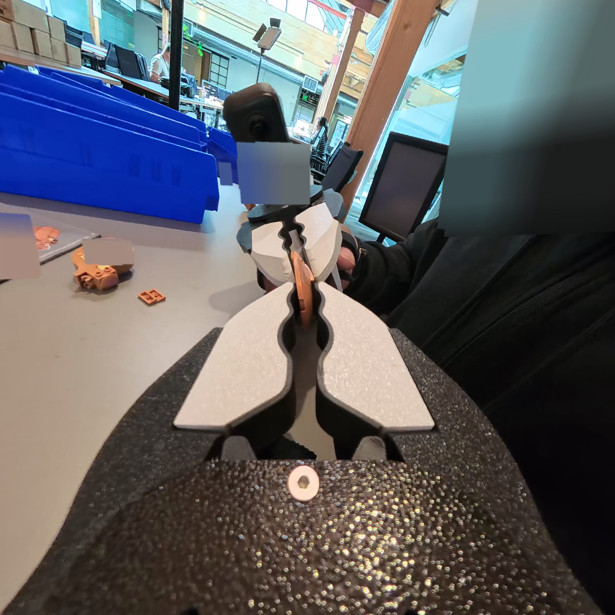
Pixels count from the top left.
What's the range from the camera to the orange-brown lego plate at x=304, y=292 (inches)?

Maybe 4.8 in.

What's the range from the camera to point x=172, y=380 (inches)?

Maybe 2.9 in.

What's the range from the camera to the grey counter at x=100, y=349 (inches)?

Maybe 7.3 in.

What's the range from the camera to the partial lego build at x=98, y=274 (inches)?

Maybe 8.6 in.

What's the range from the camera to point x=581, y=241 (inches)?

Maybe 7.6 in.

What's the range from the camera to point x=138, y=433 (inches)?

Maybe 2.4 in.

